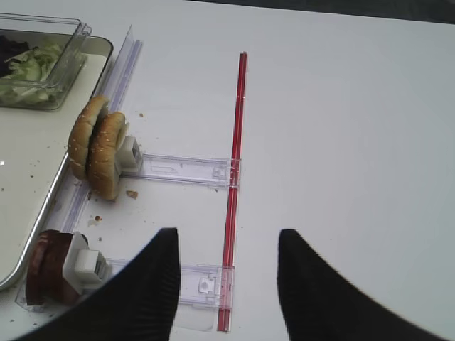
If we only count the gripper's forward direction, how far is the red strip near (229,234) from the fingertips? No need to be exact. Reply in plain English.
Projected onto the approach axis, the distance from the fingertips to the red strip near (229,234) comes to 8 in.
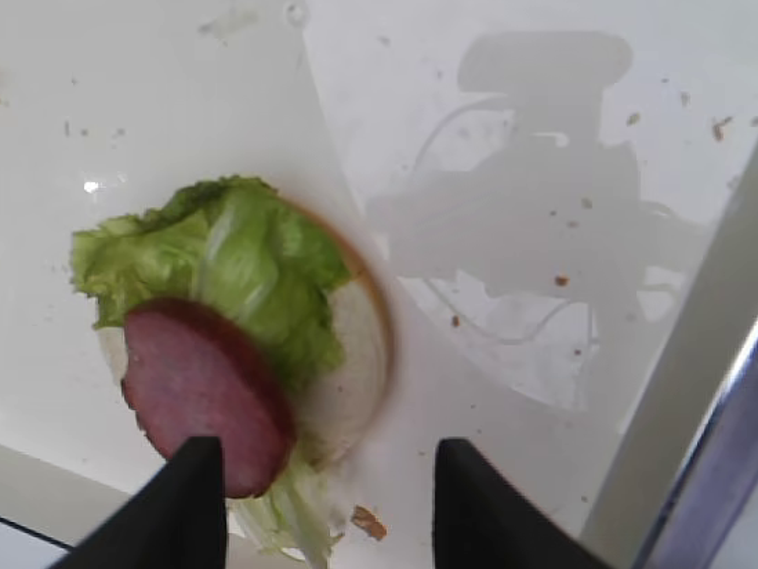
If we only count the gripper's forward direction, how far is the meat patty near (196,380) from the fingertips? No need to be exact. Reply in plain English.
Projected onto the approach axis, the distance from the fingertips to the meat patty near (196,380) comes to 2 in.
